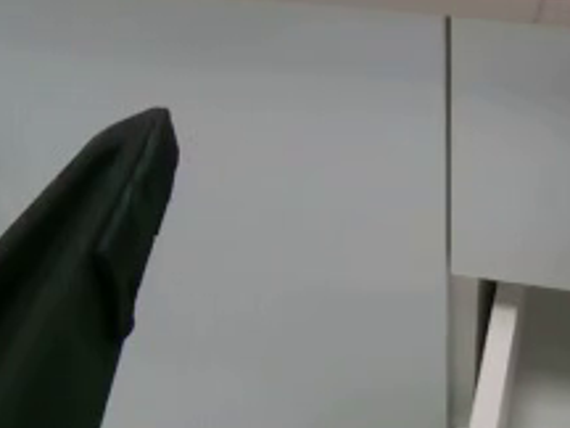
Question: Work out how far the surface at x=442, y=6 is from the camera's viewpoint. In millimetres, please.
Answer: 439

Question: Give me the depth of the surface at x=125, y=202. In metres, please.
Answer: 0.114

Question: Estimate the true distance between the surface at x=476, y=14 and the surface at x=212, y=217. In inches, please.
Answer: 10.6

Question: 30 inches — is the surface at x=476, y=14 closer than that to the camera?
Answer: Yes

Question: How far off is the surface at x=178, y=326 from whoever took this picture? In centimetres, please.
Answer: 74.0

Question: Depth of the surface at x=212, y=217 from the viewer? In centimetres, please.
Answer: 63.4

